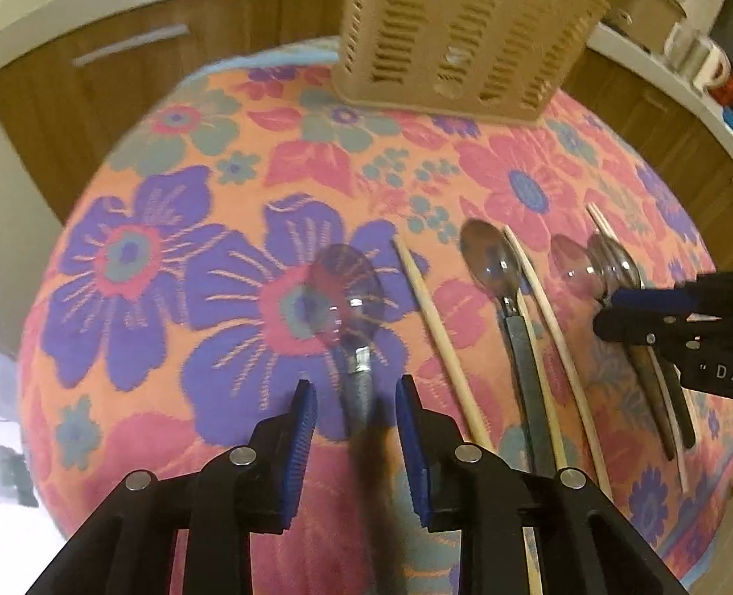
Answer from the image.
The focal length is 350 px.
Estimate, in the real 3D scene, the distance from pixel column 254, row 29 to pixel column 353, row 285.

approximately 35.3 centimetres

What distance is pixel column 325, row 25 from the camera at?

approximately 32.3 centimetres

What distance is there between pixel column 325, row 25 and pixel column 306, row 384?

approximately 41.0 centimetres

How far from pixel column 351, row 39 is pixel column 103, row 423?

approximately 25.9 centimetres

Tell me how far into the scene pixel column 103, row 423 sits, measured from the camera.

approximately 10.8 centimetres

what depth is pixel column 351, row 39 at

approximately 18.8 centimetres

